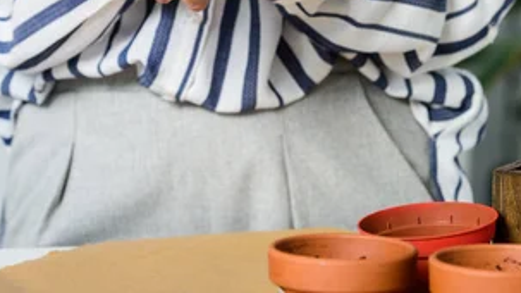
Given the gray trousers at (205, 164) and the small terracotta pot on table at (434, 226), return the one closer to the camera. small terracotta pot on table
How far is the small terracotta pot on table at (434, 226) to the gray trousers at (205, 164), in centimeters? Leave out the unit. 45.5
